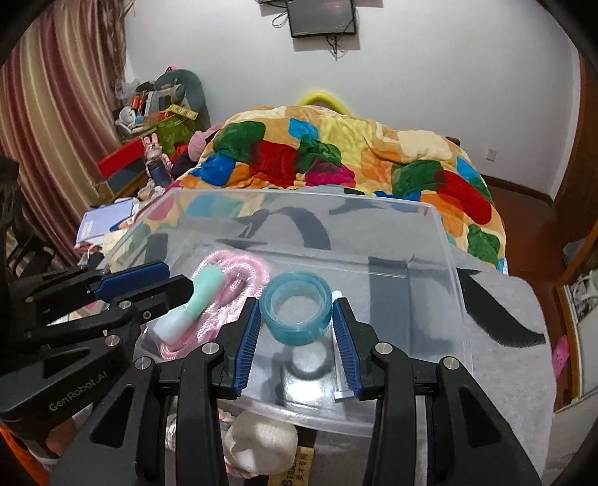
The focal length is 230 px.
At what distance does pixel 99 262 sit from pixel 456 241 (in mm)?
926

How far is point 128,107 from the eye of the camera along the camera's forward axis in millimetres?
1258

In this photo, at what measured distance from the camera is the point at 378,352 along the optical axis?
7.4 centimetres

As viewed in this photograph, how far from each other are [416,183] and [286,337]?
54.7 cm

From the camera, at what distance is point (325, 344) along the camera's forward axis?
16.4 centimetres

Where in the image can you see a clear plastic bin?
[452, 261]

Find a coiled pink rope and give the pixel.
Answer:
[243, 265]

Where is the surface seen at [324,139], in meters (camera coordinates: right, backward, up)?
(0.094, -0.656, 0.339)

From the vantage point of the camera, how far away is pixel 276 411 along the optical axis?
0.243 feet

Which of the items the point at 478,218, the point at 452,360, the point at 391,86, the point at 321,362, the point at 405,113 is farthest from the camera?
the point at 405,113

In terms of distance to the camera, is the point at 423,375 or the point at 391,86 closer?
the point at 423,375

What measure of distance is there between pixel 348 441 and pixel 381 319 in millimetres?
100

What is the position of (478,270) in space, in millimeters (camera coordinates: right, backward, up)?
(205, -195, -25)

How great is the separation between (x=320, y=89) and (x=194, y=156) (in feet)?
3.251

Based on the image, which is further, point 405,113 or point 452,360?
point 405,113

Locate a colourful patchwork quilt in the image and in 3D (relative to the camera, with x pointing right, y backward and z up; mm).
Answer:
(336, 156), at (129, -649, 276)

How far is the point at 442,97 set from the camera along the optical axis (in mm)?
1034

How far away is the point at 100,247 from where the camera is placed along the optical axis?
579 mm

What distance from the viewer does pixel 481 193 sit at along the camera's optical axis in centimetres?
45.8

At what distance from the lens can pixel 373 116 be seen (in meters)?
1.318
